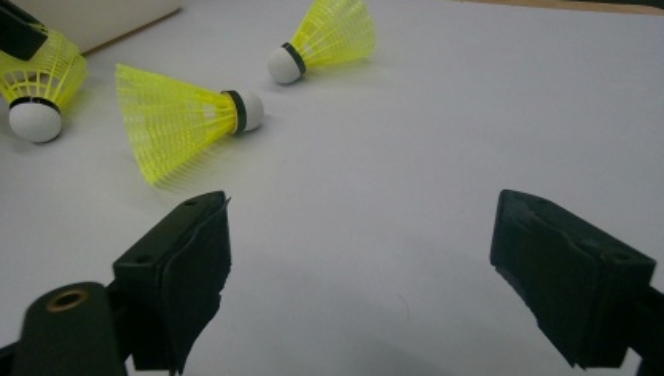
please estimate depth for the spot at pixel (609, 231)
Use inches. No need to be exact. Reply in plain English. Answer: The estimated depth of the spot at pixel (609, 231) from the camera is 6 in.
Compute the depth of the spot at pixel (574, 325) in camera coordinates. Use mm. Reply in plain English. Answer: The spot at pixel (574, 325) is at a depth of 71 mm.
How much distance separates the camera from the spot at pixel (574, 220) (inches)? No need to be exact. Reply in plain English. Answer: From where the picture was taken, the spot at pixel (574, 220) is about 3 in away.
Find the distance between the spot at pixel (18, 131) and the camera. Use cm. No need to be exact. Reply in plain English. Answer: Looking through the camera, the spot at pixel (18, 131) is about 23 cm away.
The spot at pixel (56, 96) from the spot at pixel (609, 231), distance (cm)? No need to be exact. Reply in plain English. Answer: The straight-line distance between the spot at pixel (56, 96) and the spot at pixel (609, 231) is 34 cm.
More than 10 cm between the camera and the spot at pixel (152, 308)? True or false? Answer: false
